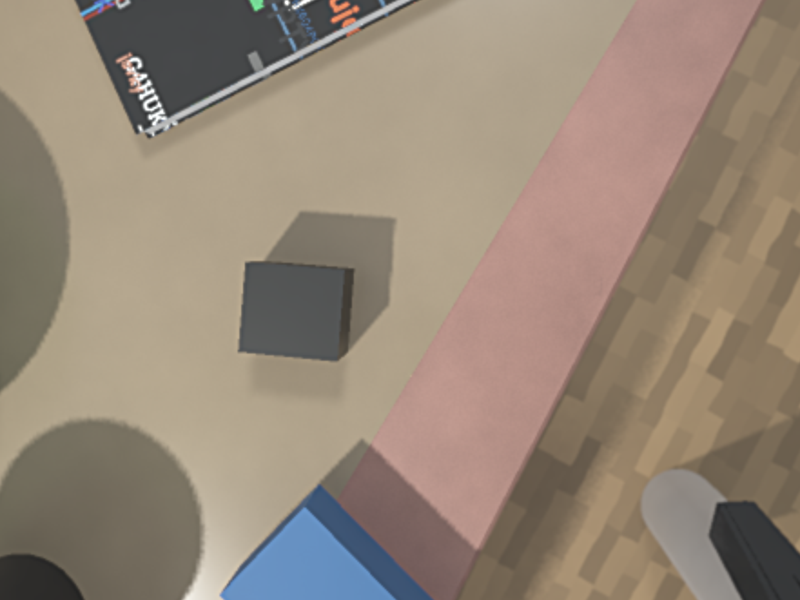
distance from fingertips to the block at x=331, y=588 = 24.8 cm
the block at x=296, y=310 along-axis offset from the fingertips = 21.1 cm
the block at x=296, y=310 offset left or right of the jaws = left: 0.8 cm
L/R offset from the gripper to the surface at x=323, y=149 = right: 0.3 cm
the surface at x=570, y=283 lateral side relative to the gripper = right
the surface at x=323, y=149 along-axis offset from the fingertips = 27.0 cm
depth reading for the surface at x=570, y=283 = 36.2 cm
